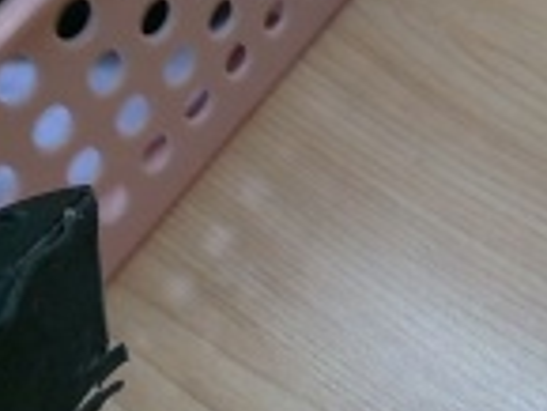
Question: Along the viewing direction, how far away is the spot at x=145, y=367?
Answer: Roughly 19.1 cm

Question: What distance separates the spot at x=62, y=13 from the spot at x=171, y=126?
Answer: Roughly 4.7 cm

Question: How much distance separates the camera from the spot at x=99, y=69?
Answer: Roughly 16.7 cm

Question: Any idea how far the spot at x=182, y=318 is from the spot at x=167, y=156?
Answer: Roughly 3.8 cm

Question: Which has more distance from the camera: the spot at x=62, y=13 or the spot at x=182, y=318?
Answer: The spot at x=182, y=318

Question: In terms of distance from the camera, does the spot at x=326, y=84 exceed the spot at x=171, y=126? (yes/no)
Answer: Yes

